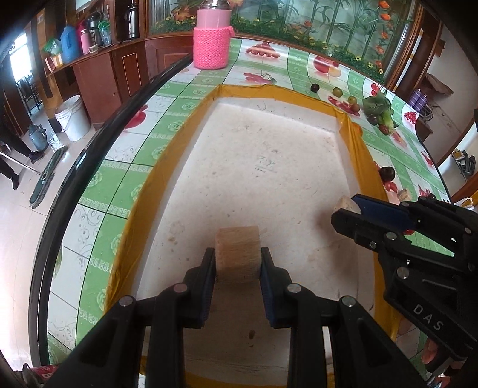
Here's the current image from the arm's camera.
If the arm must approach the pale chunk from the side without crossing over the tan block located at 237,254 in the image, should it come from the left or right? right
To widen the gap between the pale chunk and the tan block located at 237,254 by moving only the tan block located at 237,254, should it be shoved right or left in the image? left
